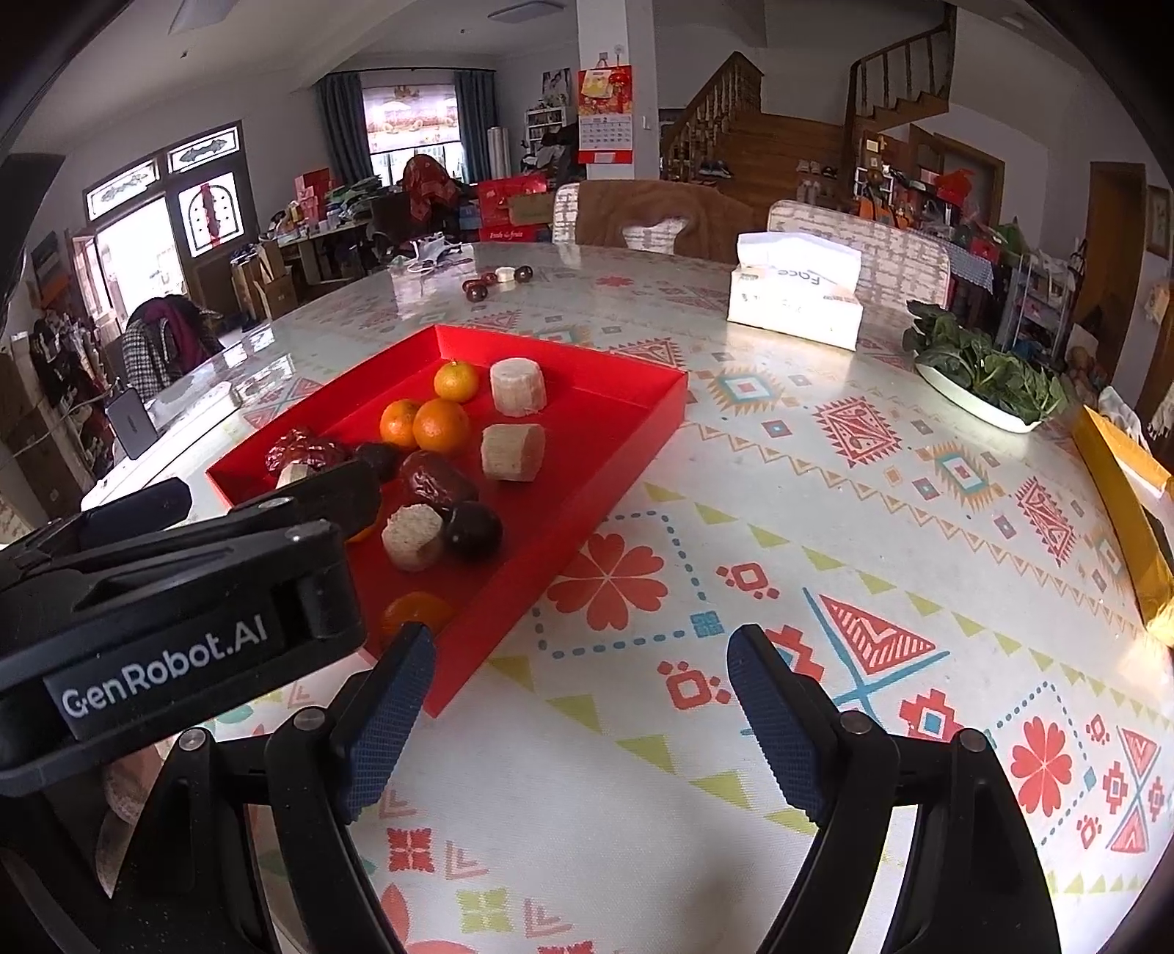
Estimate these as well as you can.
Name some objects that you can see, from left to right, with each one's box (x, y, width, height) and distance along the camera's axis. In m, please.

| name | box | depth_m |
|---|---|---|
| red tray | [207, 327, 480, 389] | 0.295 |
| small orange fruit | [379, 399, 41, 51] | 0.259 |
| small orange fruit | [380, 591, 76, 58] | 0.159 |
| beige cylindrical piece | [381, 504, 62, 68] | 0.200 |
| dried red date | [400, 451, 78, 58] | 0.220 |
| small orange fruit | [412, 398, 59, 56] | 0.249 |
| small orange fruit | [434, 360, 45, 44] | 0.303 |
| dark brown round fruit | [444, 501, 59, 59] | 0.199 |
| red cardboard box | [477, 172, 70, 69] | 2.356 |
| beige cylindrical piece | [481, 424, 64, 58] | 0.229 |
| beige cylindrical piece | [489, 357, 58, 61] | 0.285 |
| chair | [552, 183, 136, 72] | 0.862 |
| white tissue pack | [728, 233, 134, 118] | 0.374 |
| chair | [767, 200, 183, 112] | 0.650 |

